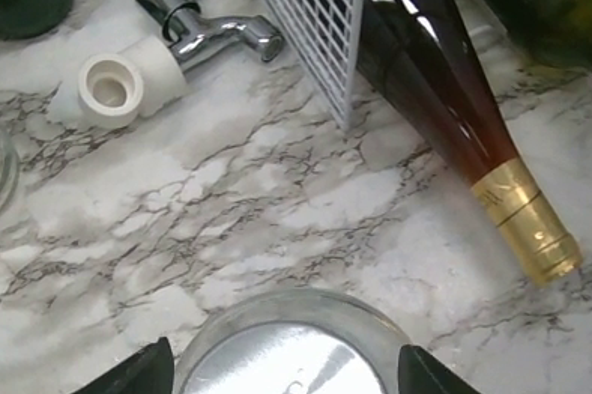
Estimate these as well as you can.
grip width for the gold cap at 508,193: 2.7 cm
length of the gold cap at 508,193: 6.3 cm
